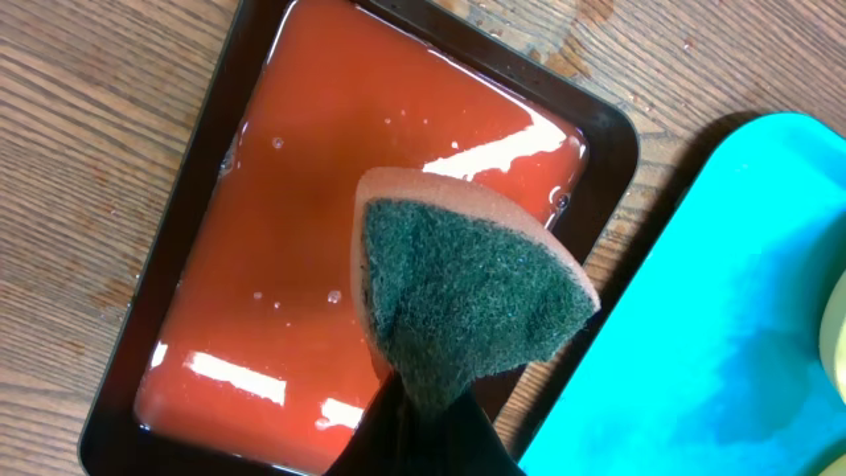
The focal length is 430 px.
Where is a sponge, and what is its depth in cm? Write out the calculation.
Pixel: (473, 296)
Opposite edges: (365, 331), (528, 216)
Apparent size = sqrt((528 - 365)^2 + (331 - 216)^2) = 199 px
True size: about 4.0 cm
Depth = focal length * true size / apparent size = 430 * 4.0 / 199 = 8.6 cm
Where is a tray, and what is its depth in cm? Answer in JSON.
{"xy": [122, 450], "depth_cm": 21.9}
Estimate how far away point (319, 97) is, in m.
0.21
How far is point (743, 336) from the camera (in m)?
0.28
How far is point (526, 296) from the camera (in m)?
0.08
